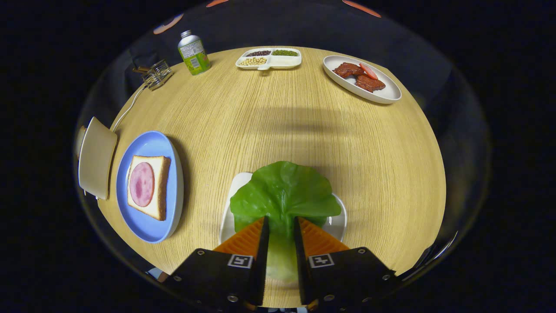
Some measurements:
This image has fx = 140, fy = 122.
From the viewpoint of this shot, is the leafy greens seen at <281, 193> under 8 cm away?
no
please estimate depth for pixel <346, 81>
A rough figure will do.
20 cm
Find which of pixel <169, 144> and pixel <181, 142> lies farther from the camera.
pixel <181, 142>
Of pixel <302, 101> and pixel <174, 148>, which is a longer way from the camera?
pixel <302, 101>
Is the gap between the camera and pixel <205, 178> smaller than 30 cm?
yes
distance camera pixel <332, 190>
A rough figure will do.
17 cm
